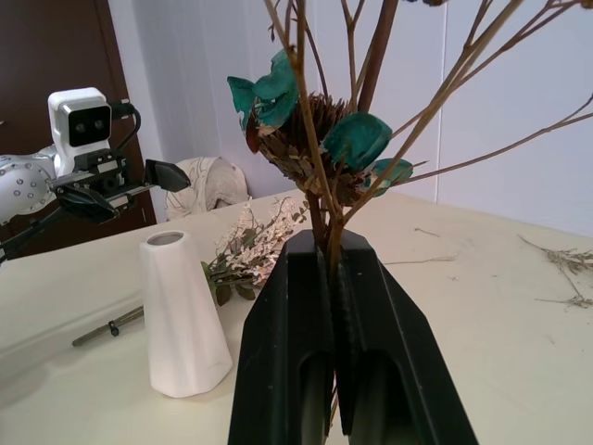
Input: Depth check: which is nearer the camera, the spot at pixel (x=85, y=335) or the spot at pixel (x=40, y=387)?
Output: The spot at pixel (x=40, y=387).
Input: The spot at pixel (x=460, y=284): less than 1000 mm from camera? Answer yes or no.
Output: Yes.
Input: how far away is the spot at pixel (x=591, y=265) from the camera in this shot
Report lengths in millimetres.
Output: 503 mm.
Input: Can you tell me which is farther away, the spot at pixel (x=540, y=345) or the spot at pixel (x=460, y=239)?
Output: The spot at pixel (x=460, y=239).
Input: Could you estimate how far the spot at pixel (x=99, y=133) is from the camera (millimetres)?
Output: 365 mm.
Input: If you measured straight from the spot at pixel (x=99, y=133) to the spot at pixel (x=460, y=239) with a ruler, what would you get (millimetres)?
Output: 555 mm.
